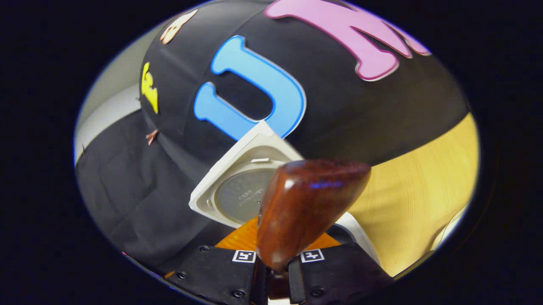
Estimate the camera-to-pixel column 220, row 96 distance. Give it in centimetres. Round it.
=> 30 cm
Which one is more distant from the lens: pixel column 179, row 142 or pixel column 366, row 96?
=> pixel column 179, row 142
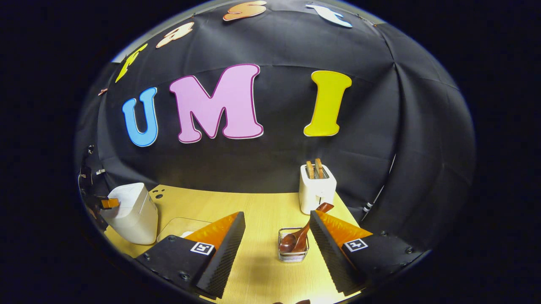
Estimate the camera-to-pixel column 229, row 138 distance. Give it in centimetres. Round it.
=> 49 cm
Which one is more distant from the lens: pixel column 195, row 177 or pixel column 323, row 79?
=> pixel column 195, row 177
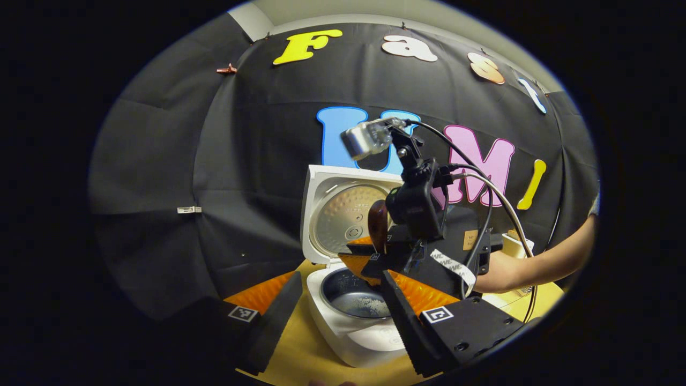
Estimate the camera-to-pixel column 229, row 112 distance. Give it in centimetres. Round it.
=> 51 cm
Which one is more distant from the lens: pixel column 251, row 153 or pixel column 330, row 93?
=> pixel column 251, row 153
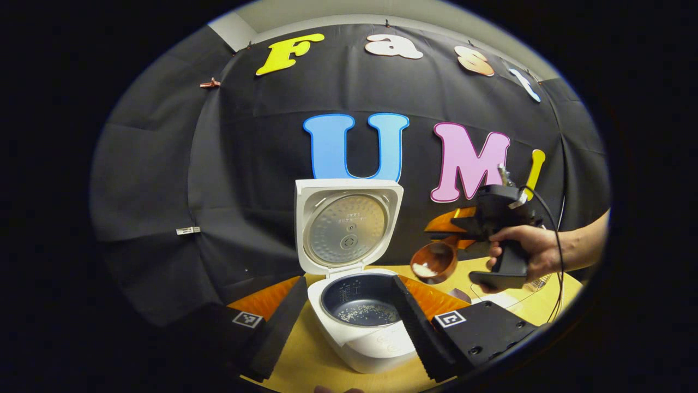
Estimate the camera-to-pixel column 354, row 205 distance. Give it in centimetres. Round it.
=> 35 cm
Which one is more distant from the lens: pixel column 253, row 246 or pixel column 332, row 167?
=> pixel column 253, row 246
